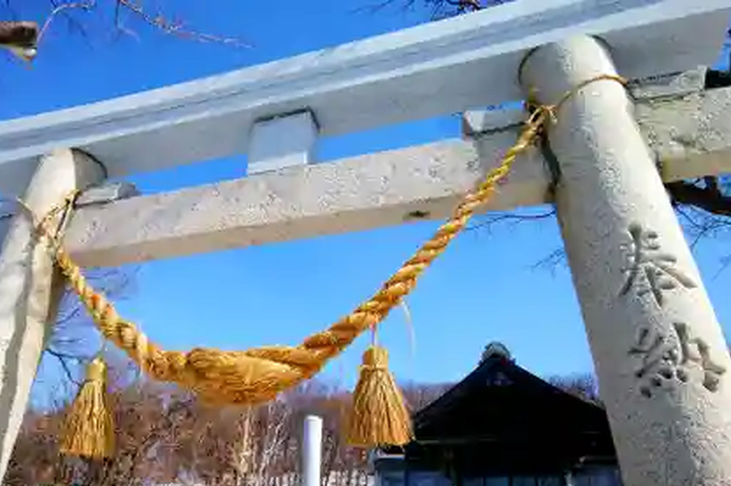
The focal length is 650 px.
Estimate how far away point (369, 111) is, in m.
3.15
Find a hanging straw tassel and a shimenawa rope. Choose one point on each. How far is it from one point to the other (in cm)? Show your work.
Hanging straw tassel: pixel (378, 406), depth ≈ 226.0 cm
Shimenawa rope: pixel (317, 348), depth ≈ 232.0 cm
Offset in the image plane ≈ 29.0 cm
Depth offset = 232.0 - 226.0 = 6.0 cm
Straight-line distance = √(offset in the image plane² + depth offset²) = √(29.0² + 6.0²) = 29.6 cm
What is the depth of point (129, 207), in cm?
316.3
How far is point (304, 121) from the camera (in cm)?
311.4
